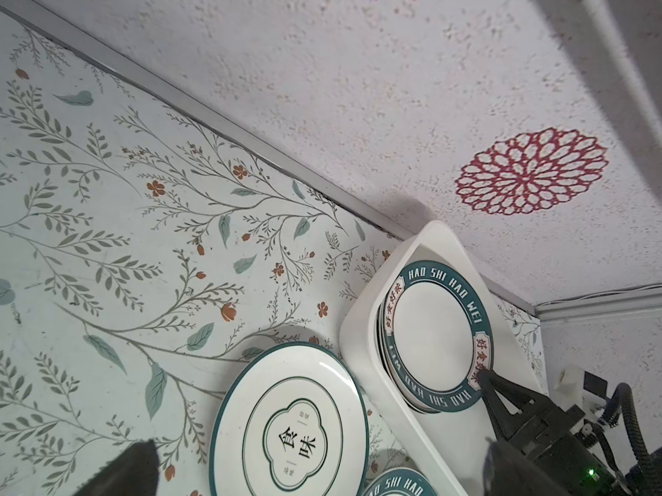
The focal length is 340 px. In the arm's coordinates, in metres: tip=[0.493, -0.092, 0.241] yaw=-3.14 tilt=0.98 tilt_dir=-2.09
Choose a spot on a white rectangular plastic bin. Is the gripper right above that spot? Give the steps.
White rectangular plastic bin: at (357, 343)
Going straight down, the gripper lands at: (147, 416)
Gap right in the image: about 0.184 m
Gap up in the image: about 0.062 m
Image right, in the arm's axes = (cos(yaw), sin(yaw)) = (cos(-3.14), sin(-3.14)) = (-1.000, -0.002)
Image up, in the arm's axes = (-sin(yaw), cos(yaw)) = (0.002, -1.000)
Move = gap right * image right + gap up * image up = 0.184 * (-1.000, -0.002) + 0.062 * (0.002, -1.000) = (-0.184, -0.062) m
New position = tip + move = (0.493, -0.092) + (-0.184, -0.062) = (0.309, -0.154) m
Distance to move = sqrt((-0.184)^2 + (-0.062)^2) = 0.194 m
Lined up (within 0.02 m)? 0.194 >= 0.02, so no
